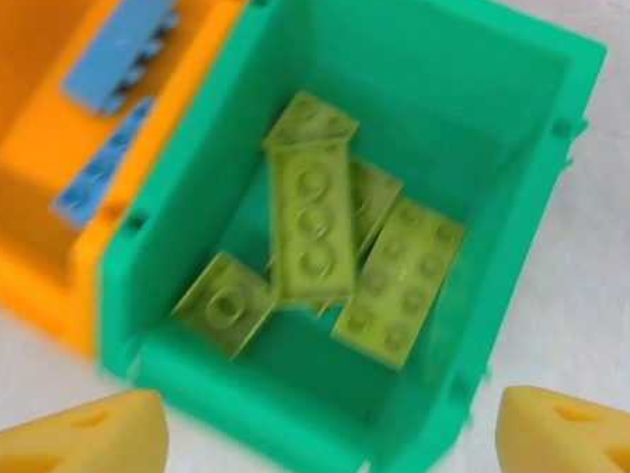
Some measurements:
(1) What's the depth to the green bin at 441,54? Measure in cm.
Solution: 21.1
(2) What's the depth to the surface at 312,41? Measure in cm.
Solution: 24.1
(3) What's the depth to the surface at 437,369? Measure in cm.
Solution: 18.0
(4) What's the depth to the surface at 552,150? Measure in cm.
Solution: 17.6
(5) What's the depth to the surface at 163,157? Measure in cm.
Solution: 18.1
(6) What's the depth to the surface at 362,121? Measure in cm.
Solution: 25.8
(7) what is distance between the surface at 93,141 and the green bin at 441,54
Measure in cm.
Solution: 16.8
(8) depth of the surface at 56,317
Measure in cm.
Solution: 21.2
